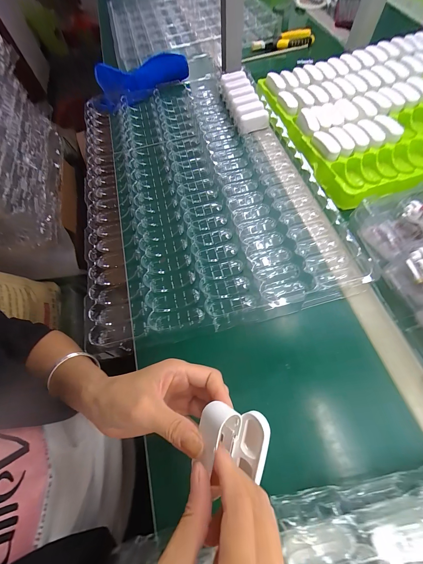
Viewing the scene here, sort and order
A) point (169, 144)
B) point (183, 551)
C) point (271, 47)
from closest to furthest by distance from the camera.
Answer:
point (183, 551), point (169, 144), point (271, 47)

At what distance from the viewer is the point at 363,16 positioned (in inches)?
20.57

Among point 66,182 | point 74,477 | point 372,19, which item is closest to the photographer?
point 74,477

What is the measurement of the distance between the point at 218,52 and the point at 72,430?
0.875 meters

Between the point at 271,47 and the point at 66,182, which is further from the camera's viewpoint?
the point at 66,182

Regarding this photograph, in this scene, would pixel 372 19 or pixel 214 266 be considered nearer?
pixel 214 266

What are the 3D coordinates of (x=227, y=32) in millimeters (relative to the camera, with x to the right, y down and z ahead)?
(37, -566, 518)

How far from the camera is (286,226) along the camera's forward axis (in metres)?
0.368

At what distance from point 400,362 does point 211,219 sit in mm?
330

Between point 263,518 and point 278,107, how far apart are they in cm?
62.7

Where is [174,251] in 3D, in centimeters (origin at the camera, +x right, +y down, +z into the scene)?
(-5.8, -4.9, 36.1)

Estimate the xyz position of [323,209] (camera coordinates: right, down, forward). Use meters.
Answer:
(0.178, -0.115, 0.362)

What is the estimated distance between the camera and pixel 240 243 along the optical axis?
0.362 metres

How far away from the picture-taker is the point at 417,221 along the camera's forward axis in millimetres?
307

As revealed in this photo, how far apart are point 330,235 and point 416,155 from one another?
24.6cm

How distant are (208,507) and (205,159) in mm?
486

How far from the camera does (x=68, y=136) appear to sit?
1.262 metres

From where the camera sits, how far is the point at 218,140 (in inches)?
18.66

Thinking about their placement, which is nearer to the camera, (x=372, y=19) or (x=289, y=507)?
(x=289, y=507)

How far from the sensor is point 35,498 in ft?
0.695

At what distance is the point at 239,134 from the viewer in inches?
18.27

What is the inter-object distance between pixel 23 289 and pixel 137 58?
79.6 cm

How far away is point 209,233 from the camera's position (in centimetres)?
38.0
